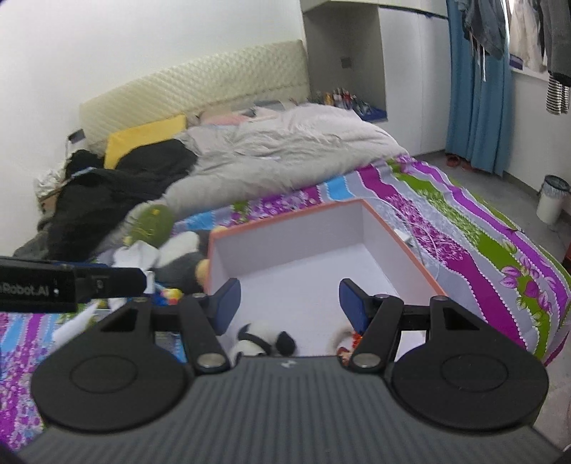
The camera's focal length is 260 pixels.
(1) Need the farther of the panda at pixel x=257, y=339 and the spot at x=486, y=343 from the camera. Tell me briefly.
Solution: Probably the panda at pixel x=257, y=339.
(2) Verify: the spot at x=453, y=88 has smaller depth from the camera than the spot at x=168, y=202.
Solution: no
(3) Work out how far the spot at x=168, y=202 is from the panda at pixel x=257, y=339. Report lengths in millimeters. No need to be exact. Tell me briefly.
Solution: It's about 508 mm.
